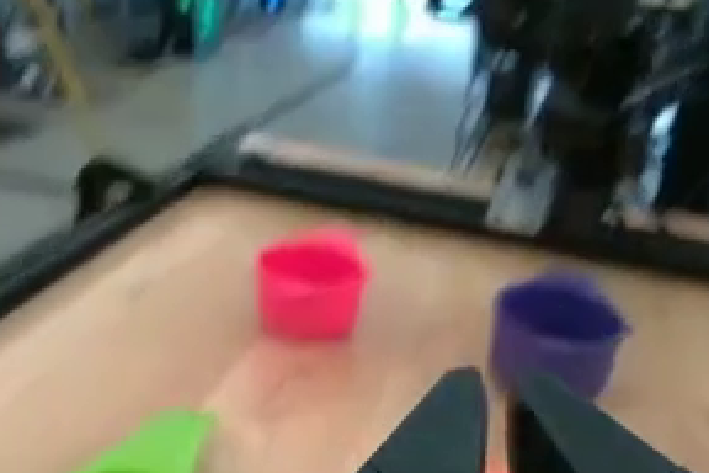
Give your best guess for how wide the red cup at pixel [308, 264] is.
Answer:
approx. 69 mm
